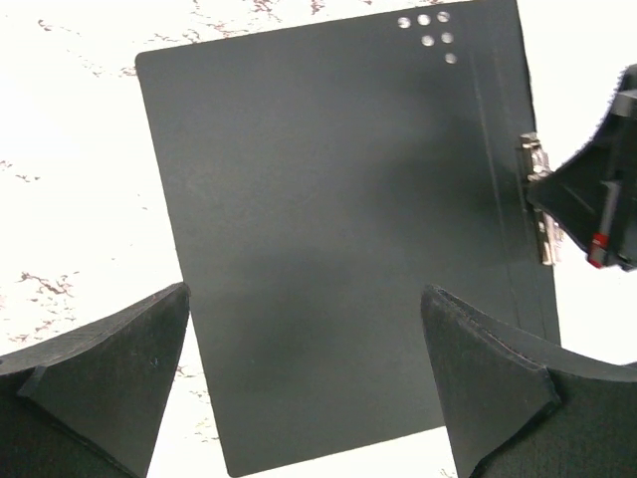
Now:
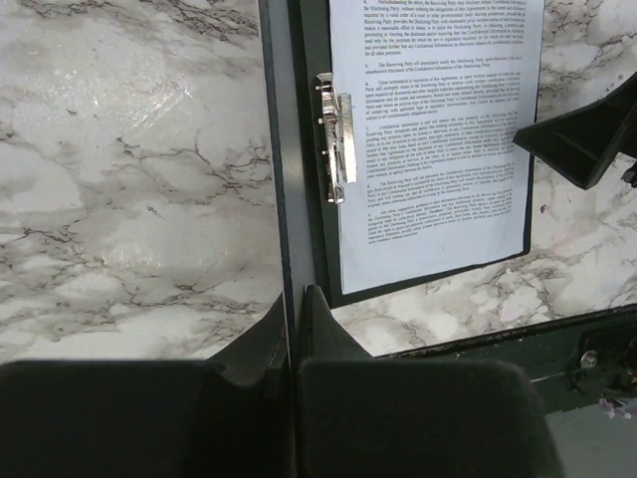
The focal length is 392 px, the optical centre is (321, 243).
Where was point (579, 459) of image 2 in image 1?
out of view
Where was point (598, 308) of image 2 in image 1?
out of view
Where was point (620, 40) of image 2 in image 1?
out of view
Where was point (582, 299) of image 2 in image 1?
out of view
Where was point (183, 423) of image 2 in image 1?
on the gripper
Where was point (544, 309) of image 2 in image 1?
out of view
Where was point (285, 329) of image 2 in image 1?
on the gripper
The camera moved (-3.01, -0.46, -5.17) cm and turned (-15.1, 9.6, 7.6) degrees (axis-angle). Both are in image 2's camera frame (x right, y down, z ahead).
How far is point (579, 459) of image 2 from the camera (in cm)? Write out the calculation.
Same point in image 1: out of view, so can't triangulate
Estimated depth ≈ 55.2 cm
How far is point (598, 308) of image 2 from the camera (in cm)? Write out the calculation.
Same point in image 1: out of view, so can't triangulate
Estimated depth ≈ 48.9 cm
